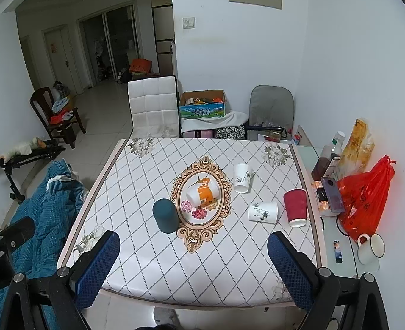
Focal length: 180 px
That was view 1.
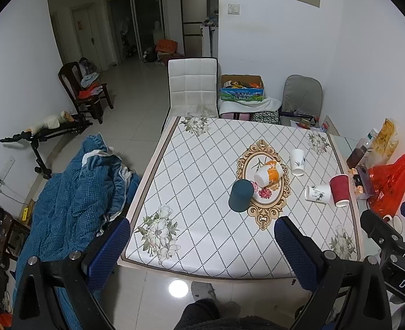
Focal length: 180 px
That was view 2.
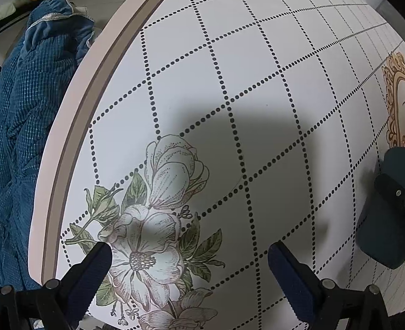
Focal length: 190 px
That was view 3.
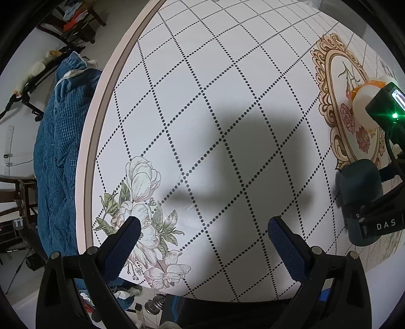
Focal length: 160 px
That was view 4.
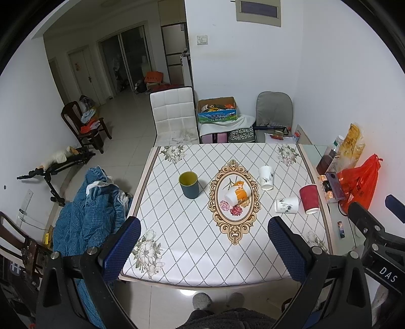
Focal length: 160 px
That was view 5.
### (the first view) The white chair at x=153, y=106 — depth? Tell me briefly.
Estimated at 134.9 cm.

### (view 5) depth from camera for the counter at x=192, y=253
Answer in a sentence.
It's roughly 48.7 cm from the lens.

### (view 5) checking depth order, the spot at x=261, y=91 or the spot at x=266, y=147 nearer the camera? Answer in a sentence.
I'd say the spot at x=266, y=147.

